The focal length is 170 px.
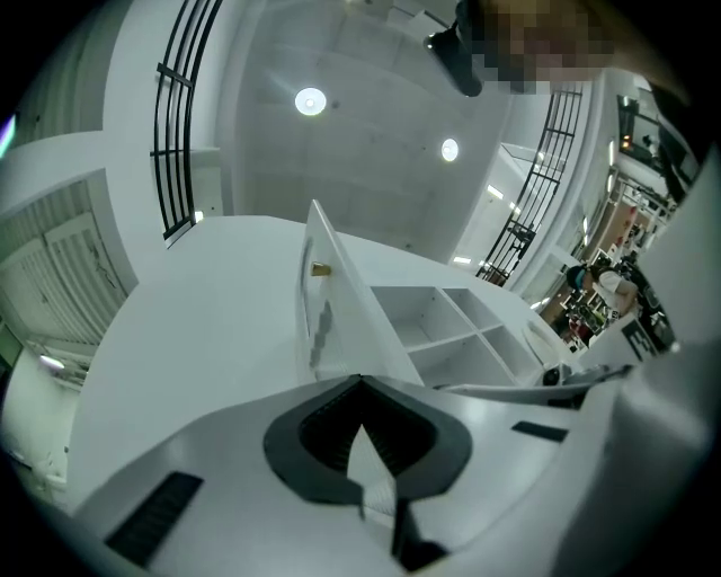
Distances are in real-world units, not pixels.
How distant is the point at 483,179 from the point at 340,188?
14.392 ft

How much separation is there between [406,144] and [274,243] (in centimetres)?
444.9

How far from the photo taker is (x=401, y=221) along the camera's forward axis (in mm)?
4965

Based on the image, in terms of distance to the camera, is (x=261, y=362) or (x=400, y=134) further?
(x=400, y=134)

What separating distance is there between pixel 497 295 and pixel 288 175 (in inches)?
184.34

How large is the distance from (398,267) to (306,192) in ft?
11.907

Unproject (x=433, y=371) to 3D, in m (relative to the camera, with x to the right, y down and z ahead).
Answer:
(0.337, 0.374, 0.710)

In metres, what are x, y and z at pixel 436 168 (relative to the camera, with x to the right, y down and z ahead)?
(2.130, -3.411, 3.924)

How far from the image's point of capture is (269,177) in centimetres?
331.5

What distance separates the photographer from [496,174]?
374.6 centimetres

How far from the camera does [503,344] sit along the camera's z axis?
725 mm

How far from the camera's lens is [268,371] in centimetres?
55.6

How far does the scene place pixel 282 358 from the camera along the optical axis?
610 mm

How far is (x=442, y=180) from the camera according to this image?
415.1 cm

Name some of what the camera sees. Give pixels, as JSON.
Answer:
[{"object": "door", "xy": [327, 327]}]

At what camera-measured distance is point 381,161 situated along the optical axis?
3767 millimetres

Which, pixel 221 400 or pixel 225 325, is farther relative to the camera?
pixel 225 325

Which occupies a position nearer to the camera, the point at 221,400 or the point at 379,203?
the point at 221,400
